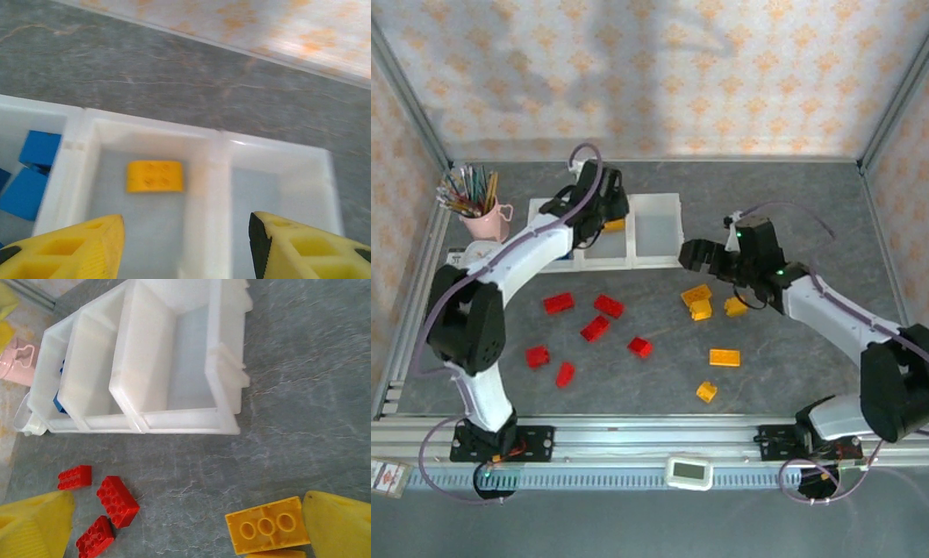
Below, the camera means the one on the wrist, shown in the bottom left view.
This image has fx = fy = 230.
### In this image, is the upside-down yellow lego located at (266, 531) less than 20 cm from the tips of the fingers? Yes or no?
yes

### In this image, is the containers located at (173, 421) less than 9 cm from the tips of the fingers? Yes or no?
no

